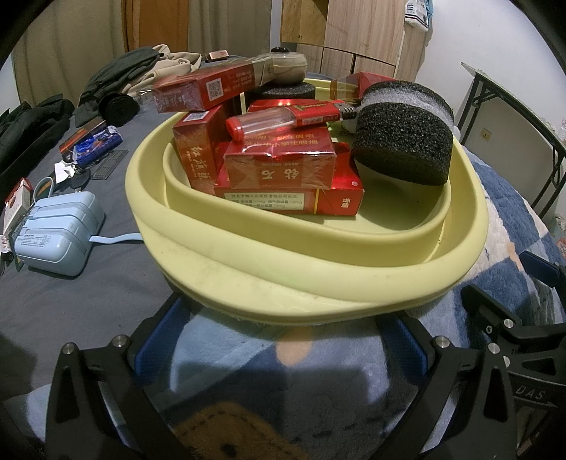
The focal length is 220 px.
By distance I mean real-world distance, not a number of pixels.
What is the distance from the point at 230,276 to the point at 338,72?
1898 mm

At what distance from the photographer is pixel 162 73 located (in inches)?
11.62

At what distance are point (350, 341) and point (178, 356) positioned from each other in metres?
0.078

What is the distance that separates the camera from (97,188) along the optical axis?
0.502 feet

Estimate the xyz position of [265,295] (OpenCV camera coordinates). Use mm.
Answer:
(-4, 18, 59)

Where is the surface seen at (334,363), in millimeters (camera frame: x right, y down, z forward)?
(23, 57, 80)

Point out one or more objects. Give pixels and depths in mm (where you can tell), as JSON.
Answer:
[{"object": "red cap", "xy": [236, 128], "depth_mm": 98}, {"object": "pale blue charger", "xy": [57, 234]}, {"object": "pale yellow collapsible basin", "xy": [248, 262], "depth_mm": 63}, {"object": "black foam block", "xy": [403, 142], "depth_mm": 86}, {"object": "blue packet", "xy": [96, 142]}]

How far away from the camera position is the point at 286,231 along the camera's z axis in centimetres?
8.4

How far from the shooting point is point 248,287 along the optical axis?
60mm

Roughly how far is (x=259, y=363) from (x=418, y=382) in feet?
0.214

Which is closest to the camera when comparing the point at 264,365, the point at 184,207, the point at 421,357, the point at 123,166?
the point at 421,357

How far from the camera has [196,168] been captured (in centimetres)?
11.6

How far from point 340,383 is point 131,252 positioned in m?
0.135

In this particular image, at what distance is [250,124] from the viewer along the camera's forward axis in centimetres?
10.0

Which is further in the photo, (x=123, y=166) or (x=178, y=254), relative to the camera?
(x=123, y=166)

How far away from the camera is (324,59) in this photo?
1371 millimetres

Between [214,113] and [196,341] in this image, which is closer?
[196,341]

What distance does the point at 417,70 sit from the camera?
1.147 metres
